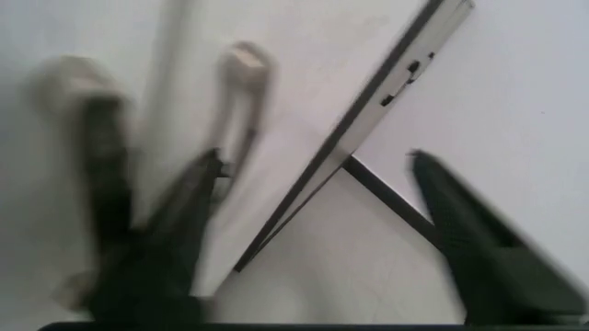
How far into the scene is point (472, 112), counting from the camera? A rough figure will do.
113 centimetres.

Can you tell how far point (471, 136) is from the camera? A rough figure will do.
115 centimetres.

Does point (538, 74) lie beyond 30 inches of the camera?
Yes.

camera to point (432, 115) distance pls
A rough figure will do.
117 centimetres.

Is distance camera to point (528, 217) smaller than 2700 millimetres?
Yes.

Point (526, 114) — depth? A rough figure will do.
106 centimetres.

